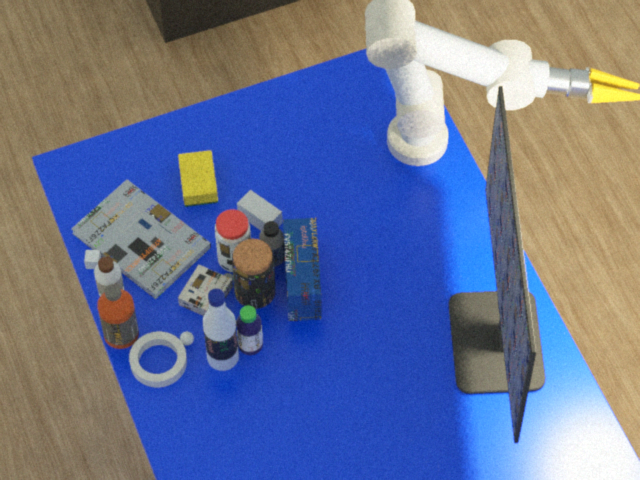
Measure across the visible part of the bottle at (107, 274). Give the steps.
True span ≈ 4.9 cm
Edge pixels: (95, 277), (120, 272)
Apparent span = √((120 - 95)² + (277 - 272)²) = 25 px
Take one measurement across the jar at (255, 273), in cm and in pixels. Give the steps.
True span ≈ 7.8 cm
Edge pixels: (233, 275), (274, 272)
Apparent span = √((274 - 233)² + (275 - 272)²) = 41 px
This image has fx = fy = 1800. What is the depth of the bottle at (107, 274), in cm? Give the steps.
Depth = focal length · true span / apparent span = 1800 · 4.9 / 25 = 352.8 cm
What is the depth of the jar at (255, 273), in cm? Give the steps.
Depth = focal length · true span / apparent span = 1800 · 7.8 / 41 = 342.4 cm
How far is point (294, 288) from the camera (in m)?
3.41
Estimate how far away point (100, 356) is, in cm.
430.7
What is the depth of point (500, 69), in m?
3.48
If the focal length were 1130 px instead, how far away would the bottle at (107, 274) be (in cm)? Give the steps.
Depth = focal length · true span / apparent span = 1130 · 4.9 / 25 = 221.5 cm
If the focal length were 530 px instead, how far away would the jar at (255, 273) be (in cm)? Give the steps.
Depth = focal length · true span / apparent span = 530 · 7.8 / 41 = 100.8 cm
